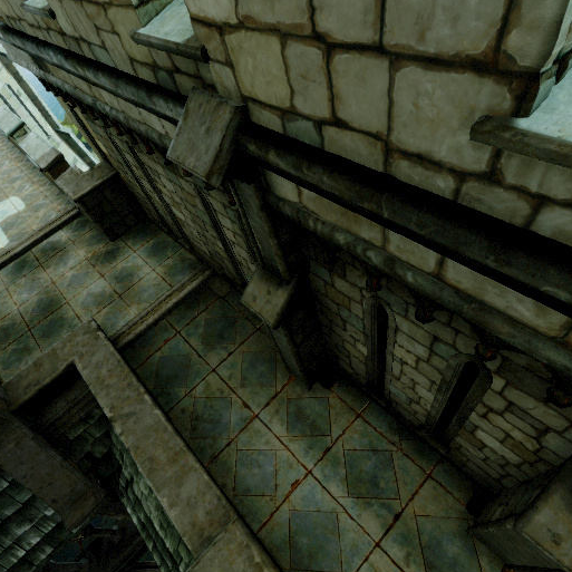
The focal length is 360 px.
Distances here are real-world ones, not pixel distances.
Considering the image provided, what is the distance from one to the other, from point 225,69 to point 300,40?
0.81m

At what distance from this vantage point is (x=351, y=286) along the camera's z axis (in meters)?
3.69

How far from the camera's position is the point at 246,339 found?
7.14 meters

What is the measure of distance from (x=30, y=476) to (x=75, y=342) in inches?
97.0

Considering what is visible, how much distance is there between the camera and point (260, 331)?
23.6ft

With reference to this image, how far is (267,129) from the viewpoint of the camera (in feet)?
8.21

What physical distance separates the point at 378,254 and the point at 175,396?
550 cm

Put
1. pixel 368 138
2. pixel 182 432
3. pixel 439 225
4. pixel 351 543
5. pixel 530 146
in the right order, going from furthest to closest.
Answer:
1. pixel 182 432
2. pixel 351 543
3. pixel 368 138
4. pixel 439 225
5. pixel 530 146

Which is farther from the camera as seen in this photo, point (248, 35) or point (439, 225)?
point (248, 35)

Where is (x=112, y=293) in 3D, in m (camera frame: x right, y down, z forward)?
(-4.16, 0.20, 8.59)

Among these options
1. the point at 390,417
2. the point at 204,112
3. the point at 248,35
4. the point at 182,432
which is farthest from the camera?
the point at 182,432

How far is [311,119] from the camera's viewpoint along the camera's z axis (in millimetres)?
2144

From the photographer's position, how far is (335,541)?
4.85 metres

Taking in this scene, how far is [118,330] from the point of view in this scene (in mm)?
7786

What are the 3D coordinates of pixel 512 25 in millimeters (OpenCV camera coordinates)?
(715, -821, 1154)

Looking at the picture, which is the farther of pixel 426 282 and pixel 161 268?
pixel 161 268

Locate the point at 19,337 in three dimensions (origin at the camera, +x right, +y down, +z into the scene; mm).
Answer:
(-6220, 1213, 8346)

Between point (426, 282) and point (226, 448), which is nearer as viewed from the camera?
point (426, 282)

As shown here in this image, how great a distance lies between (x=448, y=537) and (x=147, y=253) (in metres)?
8.43

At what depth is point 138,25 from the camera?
294 centimetres

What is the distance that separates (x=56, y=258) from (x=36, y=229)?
7.76ft

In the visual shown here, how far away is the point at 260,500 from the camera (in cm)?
535

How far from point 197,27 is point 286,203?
1314mm
